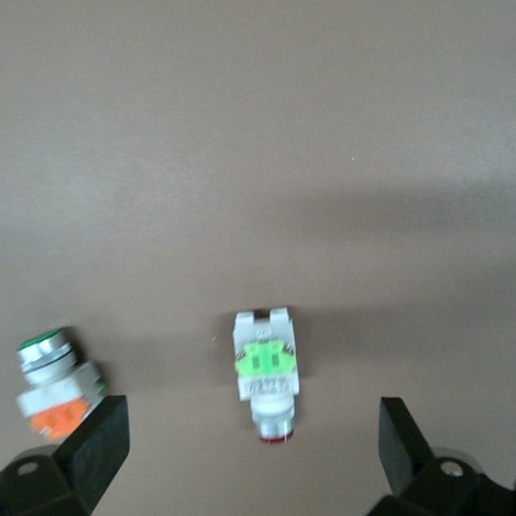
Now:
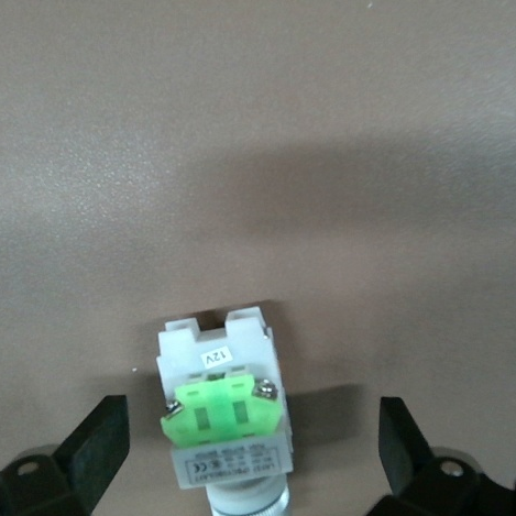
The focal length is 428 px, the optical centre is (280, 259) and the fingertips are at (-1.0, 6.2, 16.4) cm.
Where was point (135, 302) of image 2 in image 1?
[219, 301]
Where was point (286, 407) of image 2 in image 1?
[296, 361]
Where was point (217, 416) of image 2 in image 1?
[263, 362]
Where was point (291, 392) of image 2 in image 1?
[299, 356]
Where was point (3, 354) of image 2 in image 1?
[140, 327]
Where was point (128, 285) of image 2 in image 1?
[214, 289]
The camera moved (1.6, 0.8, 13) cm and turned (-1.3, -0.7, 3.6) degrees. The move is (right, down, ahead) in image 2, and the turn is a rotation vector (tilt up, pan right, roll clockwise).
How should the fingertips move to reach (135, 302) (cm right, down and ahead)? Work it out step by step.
Match in image 1: (219, 301)
Lens distortion: small
With the camera's turn undone = (219, 301) rotated by (1.3, 0.7, -3.6) degrees = (227, 295)
Shift in x = 227 - 135 = 92 px
Pixels from centre = 227 - 280 = -53 px
Depth = (focal length * move right - pixels from centre * move ahead) / shift = (428 * 1.6 - (-53) * 13) / 92 = (684.8 - (-689)) / 92 = 1373.8 / 92 = 14.9 cm
Right of the camera = (x - centre x) * depth / focal length = (135 - 280) * 14.9 / 428 = -5.0 cm
Down from the camera = (y - centre y) * depth / focal length = (302 - 259) * 14.9 / 428 = 1.5 cm
Offset = (right, down, depth) - fingertips = (-5.0, 1.5, 14.9) - (-1.0, 6.2, 16.4) = (-4.0, -4.7, -1.5) cm
Between the fingers? no
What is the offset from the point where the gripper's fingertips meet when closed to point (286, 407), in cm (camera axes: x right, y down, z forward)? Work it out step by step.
Match in image 1: (296, 361)
Lens distortion: small
With the camera's turn undone = (296, 361) rotated by (1.3, 0.7, -3.6) degrees = (307, 349)
Shift in y = 349 - 407 = -58 px
Pixels from centre = 349 - 259 = 90 px
Depth = (focal length * move down - pixels from centre * move ahead) / shift = (428 * 0.8 - 90 * 13) / (-58) = (342.4 - 1170) / (-58) = -827.6 / (-58) = 14.3 cm
Right of the camera = (x - centre x) * depth / focal length = (286 - 280) * 14.3 / 428 = 0.2 cm
Down from the camera = (y - centre y) * depth / focal length = (407 - 259) * 14.3 / 428 = 4.9 cm
Offset = (right, down, depth) - fingertips = (0.2, 4.9, 14.3) - (-1.0, 6.2, 16.4) = (1.2, -1.3, -2.1) cm
Between the fingers? maybe
